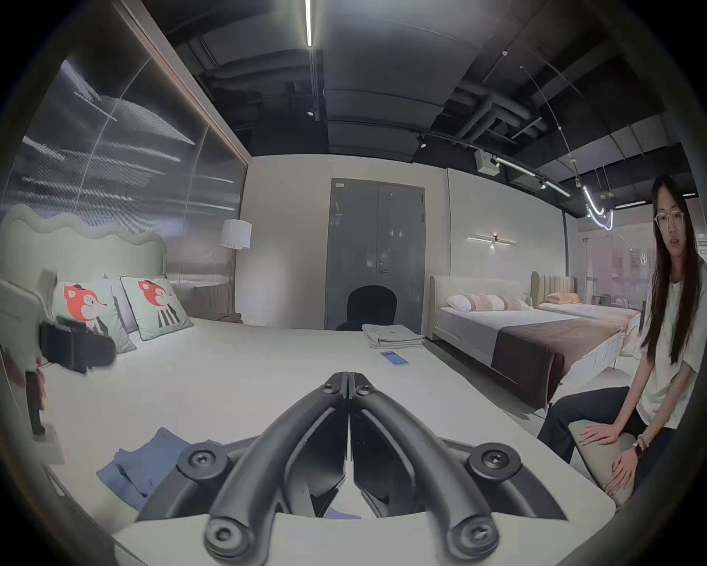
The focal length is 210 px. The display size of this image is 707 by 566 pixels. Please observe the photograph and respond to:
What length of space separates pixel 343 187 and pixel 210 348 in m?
2.747

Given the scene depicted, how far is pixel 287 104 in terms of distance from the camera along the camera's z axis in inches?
100.30

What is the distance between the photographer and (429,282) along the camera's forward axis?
3.017 m

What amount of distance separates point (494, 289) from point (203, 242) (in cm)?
409.9

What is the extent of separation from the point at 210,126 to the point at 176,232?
1330 mm

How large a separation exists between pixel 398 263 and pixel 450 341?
51.41 inches

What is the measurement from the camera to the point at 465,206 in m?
3.010

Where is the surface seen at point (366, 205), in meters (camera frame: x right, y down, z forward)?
(0.184, -1.147, 2.913)

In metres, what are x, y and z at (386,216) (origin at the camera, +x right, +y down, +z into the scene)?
(0.487, -0.991, 2.941)

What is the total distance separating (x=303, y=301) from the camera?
9.461 ft

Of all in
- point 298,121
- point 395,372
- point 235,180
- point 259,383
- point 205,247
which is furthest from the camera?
point 298,121

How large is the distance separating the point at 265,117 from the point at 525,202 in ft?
17.200

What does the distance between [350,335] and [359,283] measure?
5.688 ft

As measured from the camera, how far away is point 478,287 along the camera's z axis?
2.842 meters

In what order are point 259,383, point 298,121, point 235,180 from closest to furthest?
1. point 259,383
2. point 235,180
3. point 298,121

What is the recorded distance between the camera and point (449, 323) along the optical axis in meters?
2.407

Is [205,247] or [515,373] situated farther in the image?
[205,247]

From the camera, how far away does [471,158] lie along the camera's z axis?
119.40 inches

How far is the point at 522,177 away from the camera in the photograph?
278.9 centimetres

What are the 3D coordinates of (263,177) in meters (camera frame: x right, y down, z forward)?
(-1.400, -1.652, 2.782)

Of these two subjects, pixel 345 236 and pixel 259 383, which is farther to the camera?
pixel 345 236

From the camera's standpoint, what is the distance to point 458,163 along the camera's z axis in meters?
3.022
